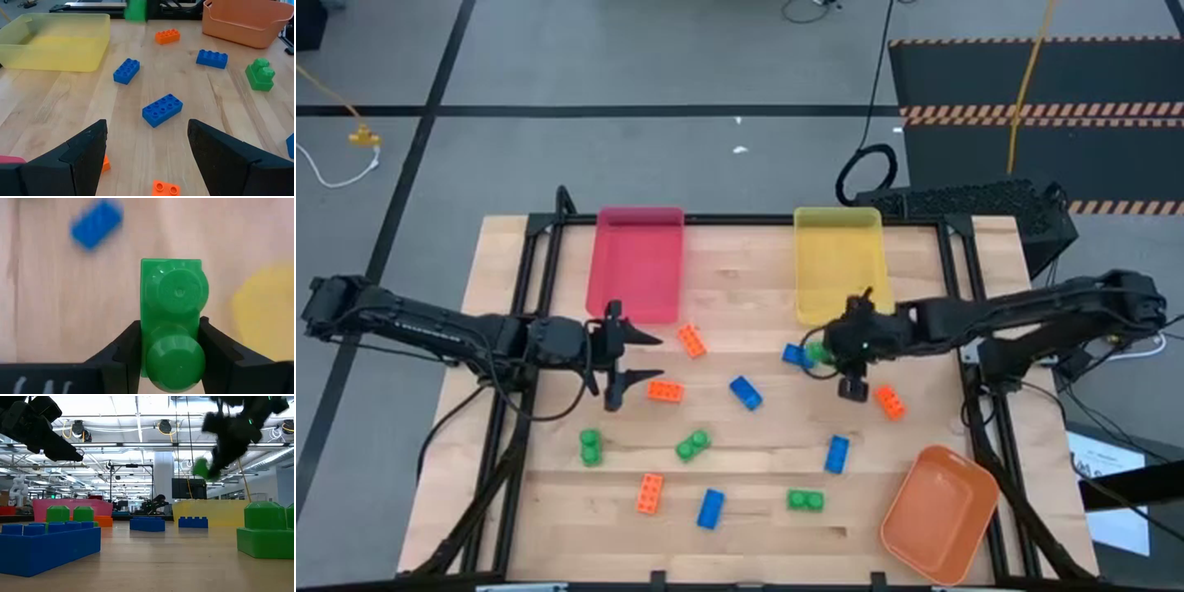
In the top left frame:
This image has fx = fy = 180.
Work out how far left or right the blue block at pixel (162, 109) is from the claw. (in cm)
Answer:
4.1 cm right
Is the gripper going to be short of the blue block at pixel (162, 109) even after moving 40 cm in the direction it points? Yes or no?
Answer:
No
